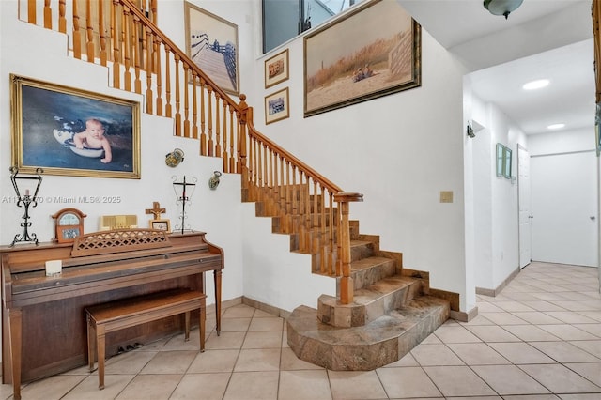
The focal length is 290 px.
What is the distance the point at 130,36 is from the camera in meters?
2.79

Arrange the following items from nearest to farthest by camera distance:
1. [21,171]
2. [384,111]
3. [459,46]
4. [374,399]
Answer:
[374,399] < [21,171] < [459,46] < [384,111]

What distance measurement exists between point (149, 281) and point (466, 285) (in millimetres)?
2942

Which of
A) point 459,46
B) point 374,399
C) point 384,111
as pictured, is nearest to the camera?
point 374,399

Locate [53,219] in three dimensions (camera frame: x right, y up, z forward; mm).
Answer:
(-2083, -162, 2471)

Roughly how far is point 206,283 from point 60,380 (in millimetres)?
1429

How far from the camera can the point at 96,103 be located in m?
2.72

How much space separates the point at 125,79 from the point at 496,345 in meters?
3.99

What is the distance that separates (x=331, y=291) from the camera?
2.68 m

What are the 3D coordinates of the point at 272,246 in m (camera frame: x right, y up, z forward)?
(-0.31, -0.52, 3.27)

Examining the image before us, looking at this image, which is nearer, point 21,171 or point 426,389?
point 426,389

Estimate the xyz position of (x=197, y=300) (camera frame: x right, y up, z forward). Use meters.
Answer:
(-0.88, -0.86, 2.51)

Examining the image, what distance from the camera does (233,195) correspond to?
361 cm

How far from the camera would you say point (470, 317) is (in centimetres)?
301

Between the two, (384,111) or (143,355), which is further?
(384,111)

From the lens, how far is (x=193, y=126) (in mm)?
3137

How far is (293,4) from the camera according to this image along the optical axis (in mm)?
4852

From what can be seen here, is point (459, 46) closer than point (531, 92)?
Yes

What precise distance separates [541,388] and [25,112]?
428cm

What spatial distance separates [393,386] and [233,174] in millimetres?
2675

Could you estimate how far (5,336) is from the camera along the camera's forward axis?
210cm

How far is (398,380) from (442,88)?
2.76 metres

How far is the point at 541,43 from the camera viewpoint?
2490 millimetres
